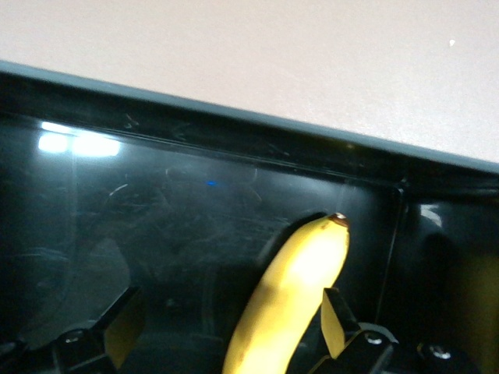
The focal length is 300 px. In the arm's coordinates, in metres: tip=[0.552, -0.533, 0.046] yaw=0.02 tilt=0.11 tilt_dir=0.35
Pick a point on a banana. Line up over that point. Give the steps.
Banana: at (292, 300)
Spot straight below the gripper: (230, 278)
Error right in the picture: about 0.035 m
Error up in the picture: about -0.003 m
Picture right, in the arm's axes = (cos(yaw), sin(yaw)) = (cos(0.02), sin(0.02)) = (1.000, 0.020)
Picture up, in the arm's axes = (-sin(yaw), cos(yaw)) = (-0.020, 1.000)
Move = error right * picture right + error up * picture up = 0.035 * (1.000, 0.020) + (-0.003) * (-0.020, 1.000) = (0.035, -0.002) m
Target = tip + move = (0.552, -0.533) + (0.035, -0.002) = (0.587, -0.535) m
Distance to move = sqrt(0.035^2 + (-0.002)^2) = 0.035 m
Lined up to begin with (within 0.02 m)? 0.035 >= 0.02, so no
